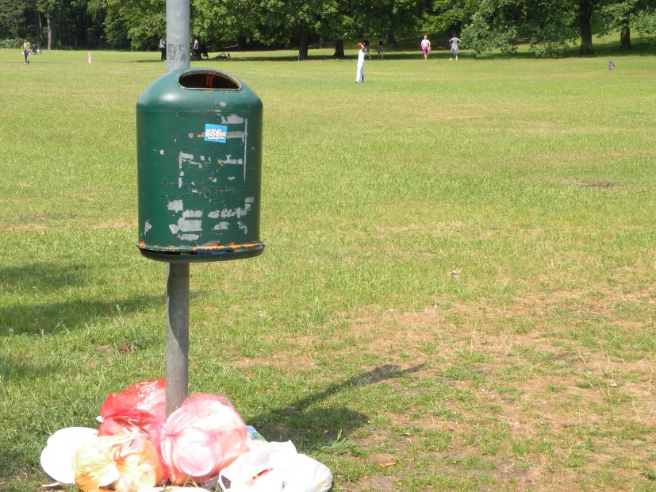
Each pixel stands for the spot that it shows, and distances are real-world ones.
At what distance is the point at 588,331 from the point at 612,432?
1961 mm

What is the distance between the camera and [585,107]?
91.7 feet

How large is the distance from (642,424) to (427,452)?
132 cm

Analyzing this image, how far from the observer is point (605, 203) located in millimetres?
12502

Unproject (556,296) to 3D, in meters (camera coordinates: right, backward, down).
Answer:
(1.92, -8.00, 0.42)

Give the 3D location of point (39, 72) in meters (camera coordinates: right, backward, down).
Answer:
(-14.21, -46.12, -8.53)

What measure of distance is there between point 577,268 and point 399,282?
1808mm

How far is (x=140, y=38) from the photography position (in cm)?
7670

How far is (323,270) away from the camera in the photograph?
28.9ft

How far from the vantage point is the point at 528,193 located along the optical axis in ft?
44.0

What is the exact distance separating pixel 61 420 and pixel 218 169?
1.83 metres

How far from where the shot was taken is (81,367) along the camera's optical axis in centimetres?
591

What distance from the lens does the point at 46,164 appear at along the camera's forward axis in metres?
16.1

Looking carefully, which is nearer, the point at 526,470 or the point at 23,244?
the point at 526,470

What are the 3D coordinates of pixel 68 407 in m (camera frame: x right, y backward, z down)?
(-1.42, -5.17, 0.89)

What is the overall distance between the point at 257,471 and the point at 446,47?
7553cm

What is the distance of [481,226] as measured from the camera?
1099cm

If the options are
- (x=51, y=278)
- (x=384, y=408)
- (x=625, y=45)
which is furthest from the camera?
(x=625, y=45)

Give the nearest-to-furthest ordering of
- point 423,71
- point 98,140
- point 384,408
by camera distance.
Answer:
point 384,408
point 98,140
point 423,71

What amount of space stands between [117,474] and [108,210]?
820 centimetres

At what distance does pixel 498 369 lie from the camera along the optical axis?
6180 millimetres

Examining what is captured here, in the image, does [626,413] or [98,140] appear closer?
[626,413]

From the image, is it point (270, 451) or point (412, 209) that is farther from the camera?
point (412, 209)
